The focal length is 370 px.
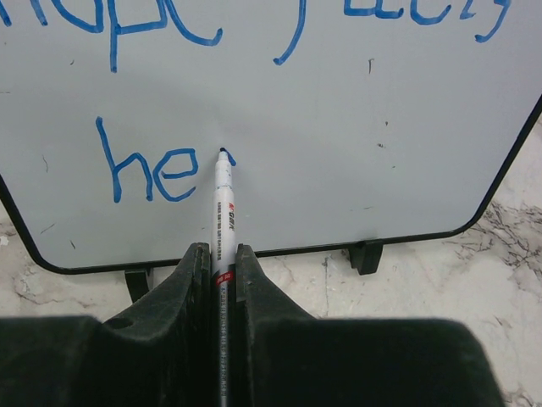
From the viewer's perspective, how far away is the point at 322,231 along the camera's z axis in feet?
0.809

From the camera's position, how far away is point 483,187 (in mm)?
249

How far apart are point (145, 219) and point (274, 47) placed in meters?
0.120

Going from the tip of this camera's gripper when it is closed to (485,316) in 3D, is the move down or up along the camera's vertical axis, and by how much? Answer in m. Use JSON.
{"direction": "down", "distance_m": 0.068}

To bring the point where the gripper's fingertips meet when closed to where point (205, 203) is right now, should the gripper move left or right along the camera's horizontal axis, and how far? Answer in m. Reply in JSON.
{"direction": "left", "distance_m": 0.020}

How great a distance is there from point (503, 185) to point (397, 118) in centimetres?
18.8

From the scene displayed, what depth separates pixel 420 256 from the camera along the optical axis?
11.78 inches

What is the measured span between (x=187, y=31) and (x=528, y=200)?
1.050ft

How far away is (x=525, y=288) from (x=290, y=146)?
24.3cm

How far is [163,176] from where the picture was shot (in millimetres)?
197

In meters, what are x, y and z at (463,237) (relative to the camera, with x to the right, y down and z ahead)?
(0.156, 0.028, 0.311)

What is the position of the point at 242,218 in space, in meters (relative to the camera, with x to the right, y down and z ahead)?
(-0.018, 0.009, 0.227)

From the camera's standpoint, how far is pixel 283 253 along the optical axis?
25.4 centimetres

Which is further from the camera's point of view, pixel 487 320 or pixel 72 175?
pixel 487 320

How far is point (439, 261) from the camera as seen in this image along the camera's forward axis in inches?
11.86

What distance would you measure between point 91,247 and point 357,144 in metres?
0.170

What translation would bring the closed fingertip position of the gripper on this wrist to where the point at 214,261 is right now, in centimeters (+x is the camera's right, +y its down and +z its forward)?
(0.0, -0.2, -3.2)

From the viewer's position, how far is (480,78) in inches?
7.66

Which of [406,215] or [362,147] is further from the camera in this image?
[406,215]

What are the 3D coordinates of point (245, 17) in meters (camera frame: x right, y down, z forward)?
(-0.011, -0.077, 0.152)

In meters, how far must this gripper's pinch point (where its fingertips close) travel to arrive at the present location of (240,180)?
0.069

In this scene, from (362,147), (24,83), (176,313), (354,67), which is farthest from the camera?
(362,147)

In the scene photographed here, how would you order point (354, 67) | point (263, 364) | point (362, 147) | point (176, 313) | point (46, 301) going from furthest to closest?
1. point (46, 301)
2. point (362, 147)
3. point (354, 67)
4. point (176, 313)
5. point (263, 364)

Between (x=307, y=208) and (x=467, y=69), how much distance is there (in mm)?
110

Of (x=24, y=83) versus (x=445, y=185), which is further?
(x=445, y=185)

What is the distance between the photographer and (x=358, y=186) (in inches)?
8.96

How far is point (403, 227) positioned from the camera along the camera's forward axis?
10.21 inches
